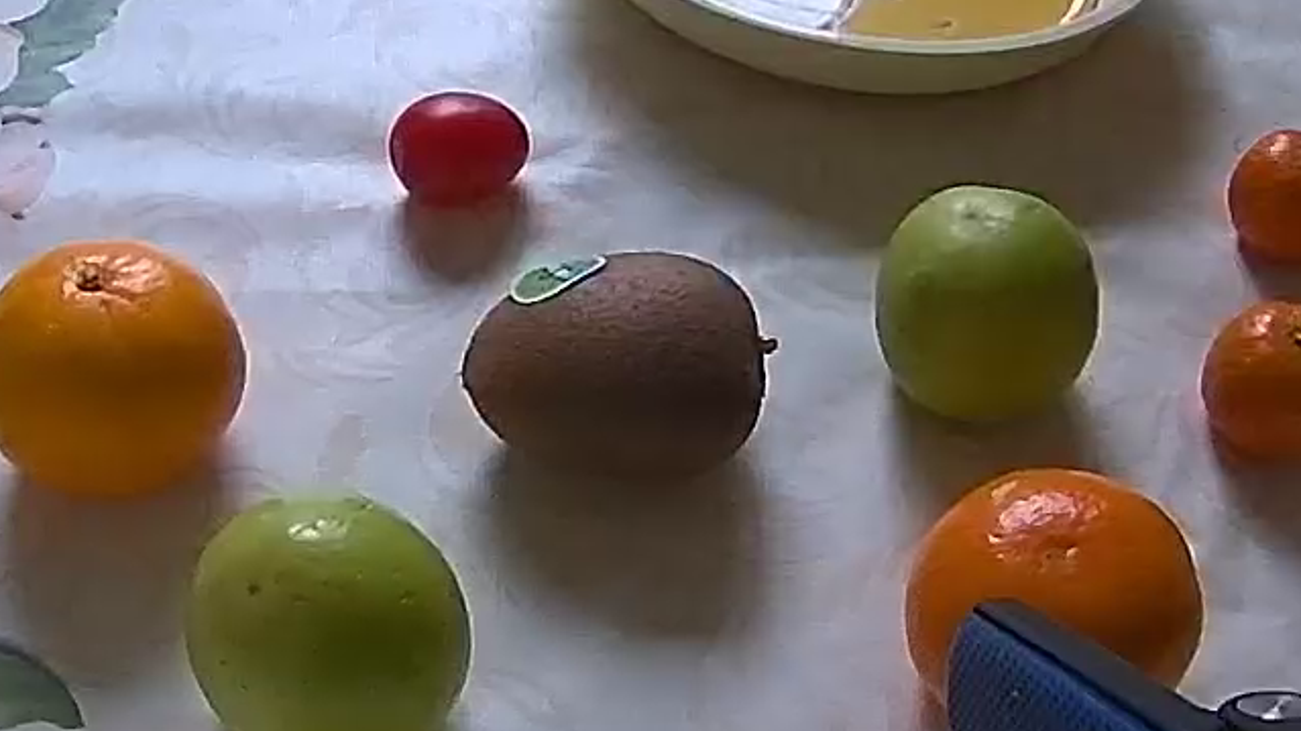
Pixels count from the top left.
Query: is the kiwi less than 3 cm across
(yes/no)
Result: no
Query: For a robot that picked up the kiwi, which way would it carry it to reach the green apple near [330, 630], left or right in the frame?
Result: left
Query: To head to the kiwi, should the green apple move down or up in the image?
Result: up
